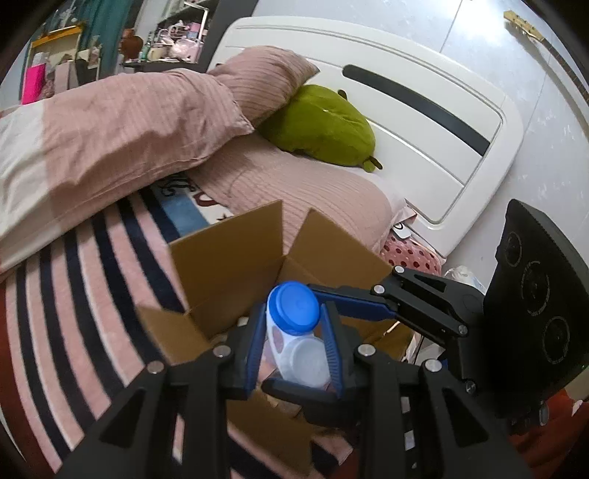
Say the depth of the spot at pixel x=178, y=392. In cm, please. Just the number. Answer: 6.3
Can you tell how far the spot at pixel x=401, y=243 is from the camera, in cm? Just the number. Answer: 55.5
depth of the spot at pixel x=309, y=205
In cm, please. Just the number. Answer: 41.2
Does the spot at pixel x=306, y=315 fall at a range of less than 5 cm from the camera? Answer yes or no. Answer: no
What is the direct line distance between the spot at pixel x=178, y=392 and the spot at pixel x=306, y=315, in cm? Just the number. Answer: 7.0
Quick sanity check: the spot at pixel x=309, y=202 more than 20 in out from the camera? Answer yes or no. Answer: no
